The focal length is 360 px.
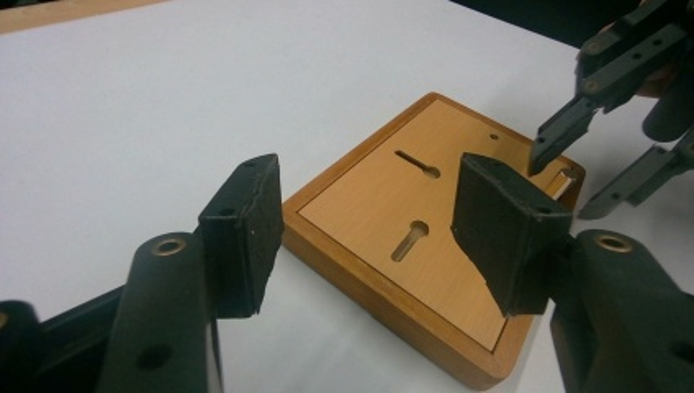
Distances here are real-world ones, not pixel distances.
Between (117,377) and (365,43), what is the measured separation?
14.71 inches

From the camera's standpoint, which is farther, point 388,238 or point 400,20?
point 400,20

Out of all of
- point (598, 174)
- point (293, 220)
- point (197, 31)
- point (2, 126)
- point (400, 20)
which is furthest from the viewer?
point (400, 20)

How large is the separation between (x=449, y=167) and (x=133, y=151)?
19.1 cm

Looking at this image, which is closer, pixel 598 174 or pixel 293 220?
pixel 293 220

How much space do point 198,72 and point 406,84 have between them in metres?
0.18

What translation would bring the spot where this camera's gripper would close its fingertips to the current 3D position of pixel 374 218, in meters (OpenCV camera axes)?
(0.009, 0.016, 0.071)

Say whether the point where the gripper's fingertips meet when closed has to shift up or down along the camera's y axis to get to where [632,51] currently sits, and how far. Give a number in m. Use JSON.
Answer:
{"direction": "up", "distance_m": 0.068}

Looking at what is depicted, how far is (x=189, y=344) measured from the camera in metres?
0.05

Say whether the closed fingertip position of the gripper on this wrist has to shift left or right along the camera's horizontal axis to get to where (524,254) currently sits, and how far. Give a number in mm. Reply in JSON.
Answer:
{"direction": "right", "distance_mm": 34}

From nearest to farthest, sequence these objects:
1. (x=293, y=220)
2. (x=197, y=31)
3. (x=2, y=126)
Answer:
(x=293, y=220), (x=2, y=126), (x=197, y=31)

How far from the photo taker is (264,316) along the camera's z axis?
15.7cm

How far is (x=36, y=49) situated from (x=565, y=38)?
0.60 metres

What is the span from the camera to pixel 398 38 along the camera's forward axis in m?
0.39

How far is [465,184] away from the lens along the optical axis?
0.10 meters

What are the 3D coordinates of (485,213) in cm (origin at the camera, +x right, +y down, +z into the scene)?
(3.6, 0.4, 9.1)

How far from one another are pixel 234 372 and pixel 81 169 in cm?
14.7

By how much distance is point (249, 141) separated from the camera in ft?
0.77

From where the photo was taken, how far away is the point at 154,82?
0.873 feet

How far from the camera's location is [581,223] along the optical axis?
0.23 metres

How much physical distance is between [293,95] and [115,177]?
0.14m

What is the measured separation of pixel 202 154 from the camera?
220 mm

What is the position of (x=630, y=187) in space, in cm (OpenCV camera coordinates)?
(13.2, -0.4, 16.4)

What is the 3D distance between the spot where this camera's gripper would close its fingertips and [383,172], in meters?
0.10

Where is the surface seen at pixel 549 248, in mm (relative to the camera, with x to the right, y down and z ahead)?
(44, 11, 76)

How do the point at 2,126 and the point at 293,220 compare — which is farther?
the point at 2,126

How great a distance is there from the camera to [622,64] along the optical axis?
0.18 meters
